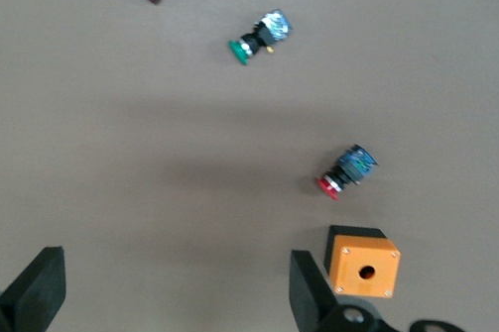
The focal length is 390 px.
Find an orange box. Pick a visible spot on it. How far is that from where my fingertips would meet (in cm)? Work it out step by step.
Where the fingertips would meet: pixel (180, 258), depth ≈ 16.4 cm
Orange box: pixel (360, 258), depth ≈ 50.9 cm
Ahead = object depth - fingertip depth = 50.9 - 16.4 = 34.5 cm
Right of the fingertips ≈ 21.7 cm
Down from the fingertips ≈ 12.7 cm
Straight-line distance = √(ahead² + right² + down²) = √(34.5² + 21.7² + 12.7²) = 42.7 cm
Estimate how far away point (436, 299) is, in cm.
58.1
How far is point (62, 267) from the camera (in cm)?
16.5
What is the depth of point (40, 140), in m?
0.56
